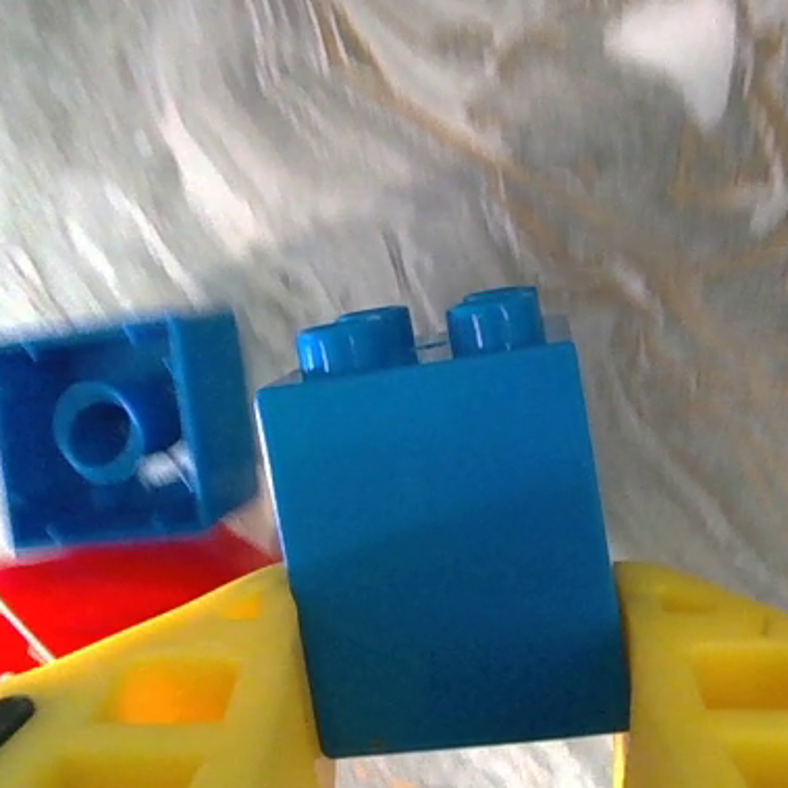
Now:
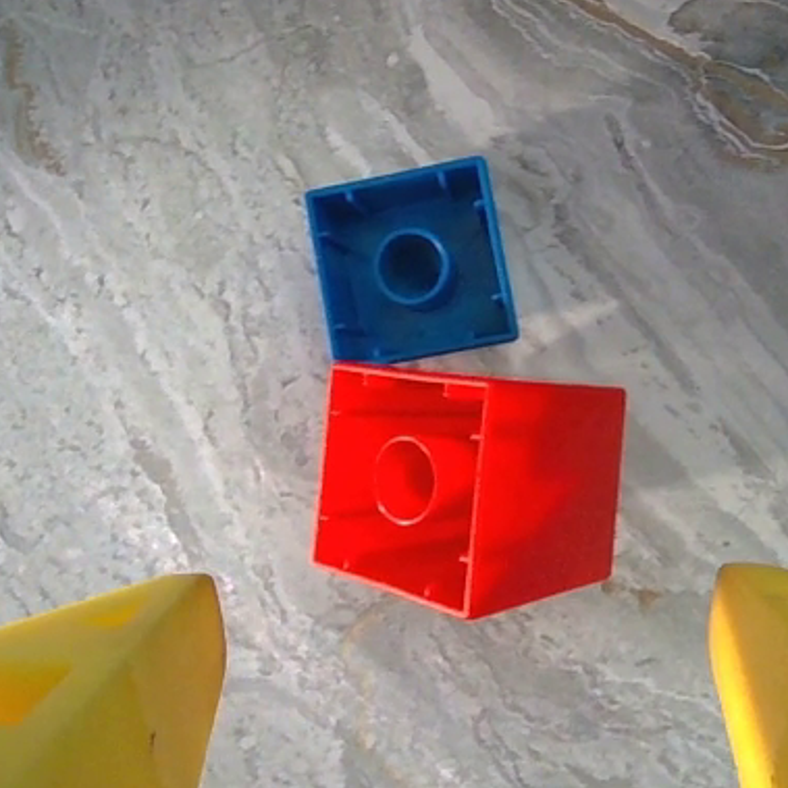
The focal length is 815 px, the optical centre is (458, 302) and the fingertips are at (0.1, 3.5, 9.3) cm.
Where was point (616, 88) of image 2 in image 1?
[397, 192]
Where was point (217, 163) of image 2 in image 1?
out of view
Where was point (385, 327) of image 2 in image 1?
[77, 499]
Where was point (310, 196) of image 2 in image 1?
out of view
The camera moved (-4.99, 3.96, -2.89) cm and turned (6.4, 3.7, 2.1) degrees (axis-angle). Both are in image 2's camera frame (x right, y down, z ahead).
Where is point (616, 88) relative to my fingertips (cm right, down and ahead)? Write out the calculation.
Match in image 1: (397, 192)
Lens distortion: small
Without the rotation = (397, 192) rotated by (-6.4, -3.7, -2.1) degrees = (342, 287)
Shift in x = 342 - 616 = -274 px
Pixels from centre = 342 - 458 = -116 px
Depth = (focal length * move right - pixels from centre * move ahead) / shift = (815 * (-4.99) - (-116) * (-2.89)) / (-274) = (-4066.85 - 335.24) / (-274) = -4402.09 / (-274) = 16.1 cm
Right of the camera = (x - centre x) * depth / focal length = (616 - 458) * 16.1 / 815 = 3.1 cm
Down from the camera = (y - centre y) * depth / focal length = (88 - 302) * 16.1 / 815 = -4.2 cm
From the fingertips = (right, down, depth) - fingertips = (3.1, -4.2, 16.1) - (0.1, 3.5, 9.3) = (3.0, -7.7, 6.8) cm
If I closed now, would that point be between the fingertips? no
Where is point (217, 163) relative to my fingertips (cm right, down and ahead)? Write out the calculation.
Match in image 1: out of view, so can't triangulate
Estimated depth: about 16.6 cm
Right of the camera = (x - centre x) * depth / focal length = (217 - 458) * 16.6 / 815 = -4.9 cm
Down from the camera = (y - centre y) * depth / focal length = (163 - 302) * 16.6 / 815 = -2.8 cm
From the fingertips = (right, down, depth) - fingertips = (-4.9, -2.8, 16.6) - (0.1, 3.5, 9.3) = (-5.0, -6.3, 7.3) cm
If I closed now, would that point be between the fingertips? no
